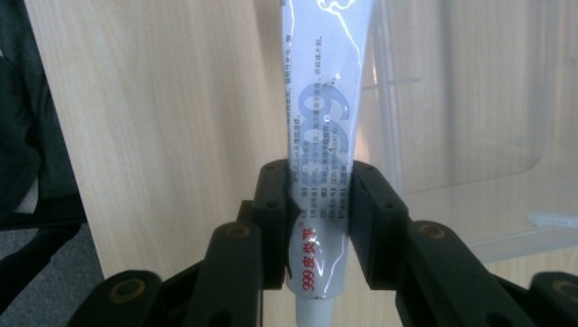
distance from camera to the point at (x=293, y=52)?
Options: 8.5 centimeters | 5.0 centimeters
8.5 centimeters
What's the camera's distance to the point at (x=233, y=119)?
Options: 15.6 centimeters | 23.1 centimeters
23.1 centimeters
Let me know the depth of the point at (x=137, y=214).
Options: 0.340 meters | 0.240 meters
0.240 meters
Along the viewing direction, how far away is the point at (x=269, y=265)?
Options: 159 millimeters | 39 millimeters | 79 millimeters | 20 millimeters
79 millimeters
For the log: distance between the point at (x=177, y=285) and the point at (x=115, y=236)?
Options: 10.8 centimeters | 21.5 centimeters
21.5 centimeters
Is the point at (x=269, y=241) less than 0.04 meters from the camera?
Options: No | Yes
No
